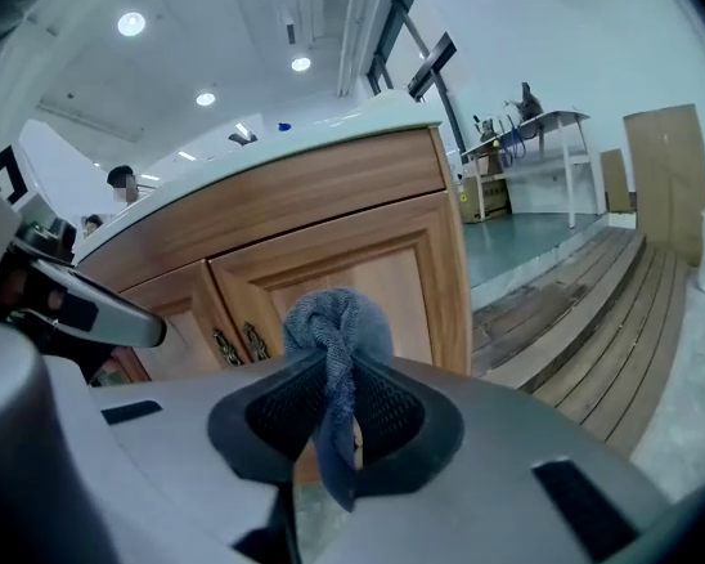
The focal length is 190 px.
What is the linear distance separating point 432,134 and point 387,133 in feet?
0.17

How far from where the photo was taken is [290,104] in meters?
4.52

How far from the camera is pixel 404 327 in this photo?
0.24 meters

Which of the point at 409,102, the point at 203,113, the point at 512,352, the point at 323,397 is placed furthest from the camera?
the point at 203,113

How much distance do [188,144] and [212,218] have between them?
7.64m

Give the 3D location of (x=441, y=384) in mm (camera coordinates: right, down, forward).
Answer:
(34, 40, 69)

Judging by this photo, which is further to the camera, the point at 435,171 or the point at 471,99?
the point at 471,99

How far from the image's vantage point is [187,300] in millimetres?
186

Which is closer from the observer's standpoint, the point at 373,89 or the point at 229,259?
the point at 229,259

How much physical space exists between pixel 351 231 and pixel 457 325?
0.602ft

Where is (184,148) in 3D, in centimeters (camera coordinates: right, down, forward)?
(-541.6, -410.9, 404.8)

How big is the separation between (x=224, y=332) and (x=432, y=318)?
0.832 feet

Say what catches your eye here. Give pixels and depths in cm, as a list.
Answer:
- cabinet doors (417, 290): 22.6 cm
- bunched cloth (335, 319): 11.4 cm

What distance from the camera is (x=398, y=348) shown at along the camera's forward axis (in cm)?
24.7

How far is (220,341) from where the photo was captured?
0.668 ft

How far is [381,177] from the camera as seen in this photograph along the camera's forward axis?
0.18m

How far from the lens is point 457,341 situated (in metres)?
0.25

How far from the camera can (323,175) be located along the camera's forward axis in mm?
171
